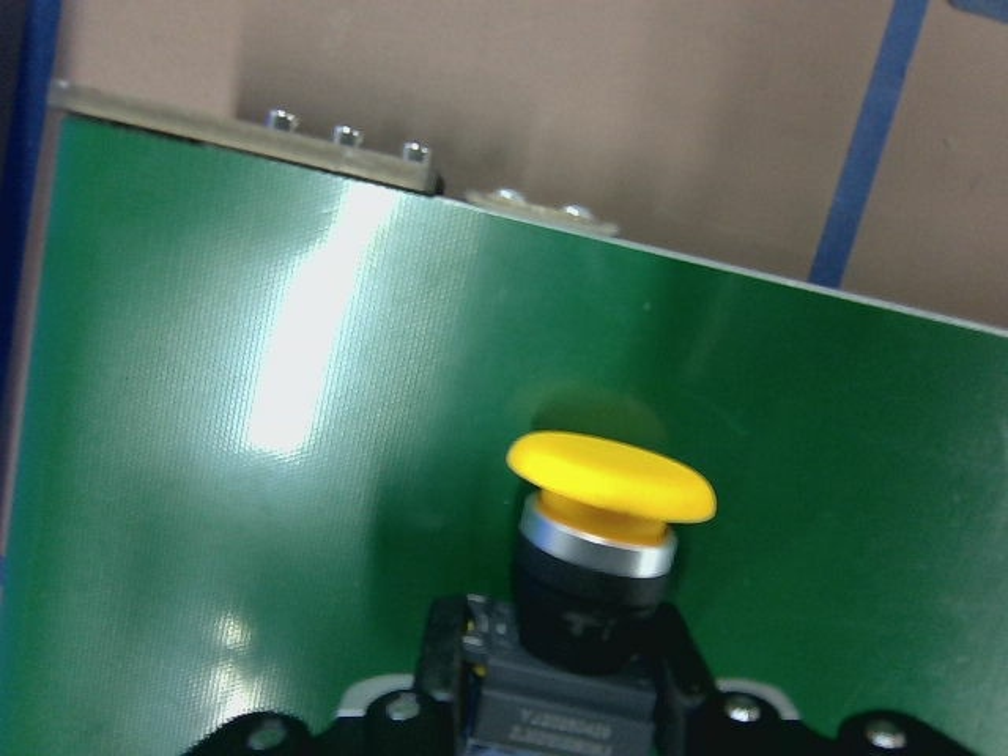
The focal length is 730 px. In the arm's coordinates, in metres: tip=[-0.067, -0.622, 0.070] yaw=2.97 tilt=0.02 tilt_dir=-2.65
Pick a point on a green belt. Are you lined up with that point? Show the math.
Green belt: at (301, 355)
Where the gripper would land: (564, 642)
Error right in the image ≈ -0.054 m
Error up in the image ≈ 0.065 m
Image right, in the arm's axes = (cos(yaw), sin(yaw)) = (cos(2.97), sin(2.97)) = (-0.985, 0.171)
Image up, in the arm's axes = (-sin(yaw), cos(yaw)) = (-0.171, -0.985)
Move = error right × image right + error up × image up = -0.054 × (-0.985, 0.171) + 0.065 × (-0.171, -0.985) = (0.042, -0.073) m
Target = tip + move = (-0.067, -0.622) + (0.042, -0.073) = (-0.025, -0.695) m
Length of the move = √(0.042² + (-0.073)²) = 0.084 m
Lined up (within 0.02 m)? 0.084 ≥ 0.02, so no
